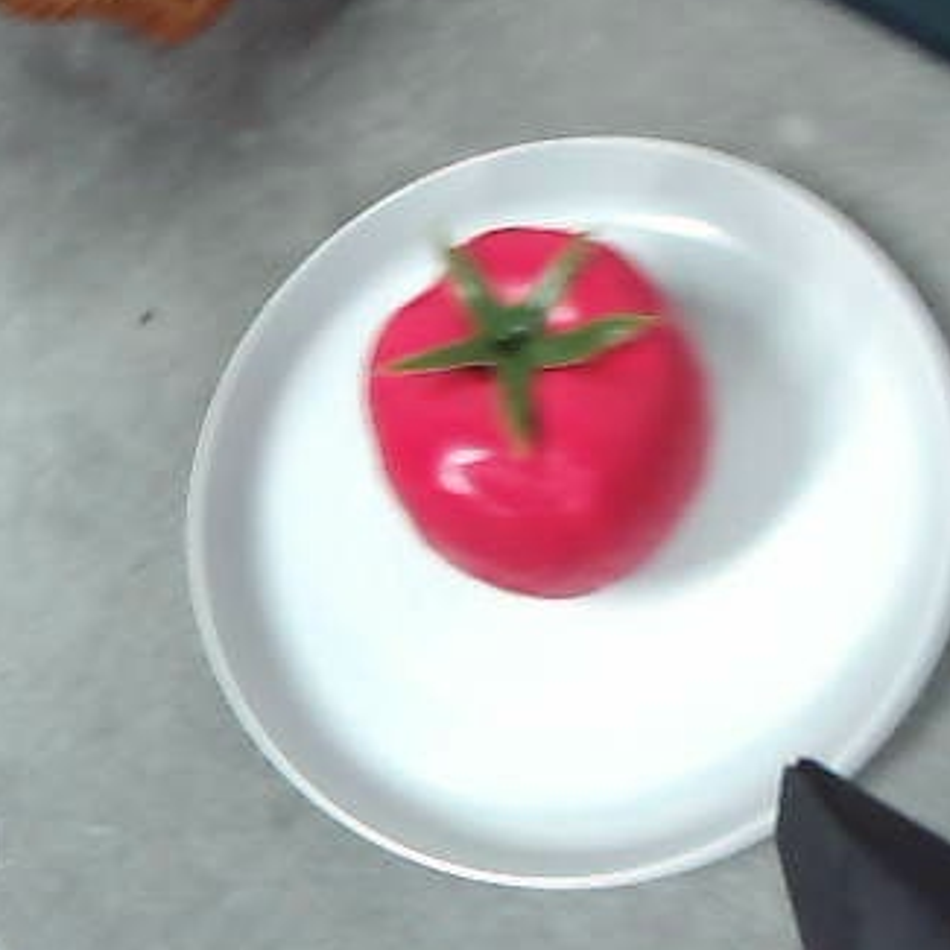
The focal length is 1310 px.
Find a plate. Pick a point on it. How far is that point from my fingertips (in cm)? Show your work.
Where the fingertips would meet: pixel (390, 806), depth ≈ 12.3 cm
Plate: pixel (796, 670), depth ≈ 29.7 cm
Forward = object depth - fingertip depth = 29.7 - 12.3 = 17.4 cm
Right of the fingertips ≈ 9.3 cm
Down from the fingertips ≈ 1.1 cm
Total distance = √(forward² + right² + down²) = √(17.4² + 9.3² + 1.1²) = 19.8 cm
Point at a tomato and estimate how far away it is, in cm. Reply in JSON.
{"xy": [539, 410], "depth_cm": 27.7}
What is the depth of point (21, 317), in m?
0.407
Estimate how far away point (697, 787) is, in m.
0.295
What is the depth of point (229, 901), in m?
0.329
